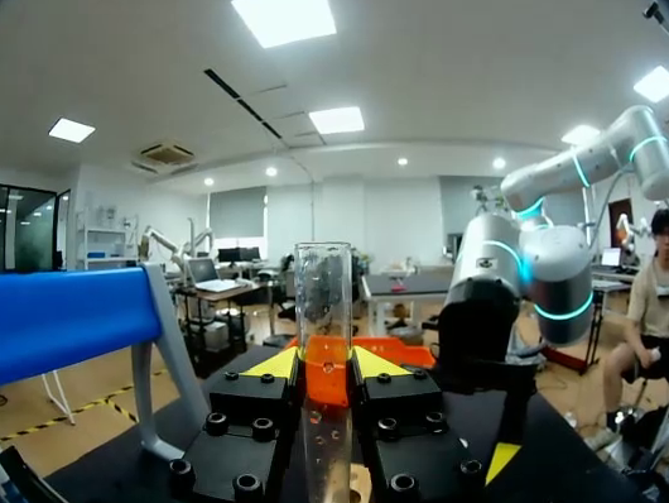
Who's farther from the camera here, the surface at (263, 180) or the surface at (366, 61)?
surface at (263, 180)

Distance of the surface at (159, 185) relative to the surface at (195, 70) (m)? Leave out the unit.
3.61

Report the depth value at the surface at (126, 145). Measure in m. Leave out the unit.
2.76

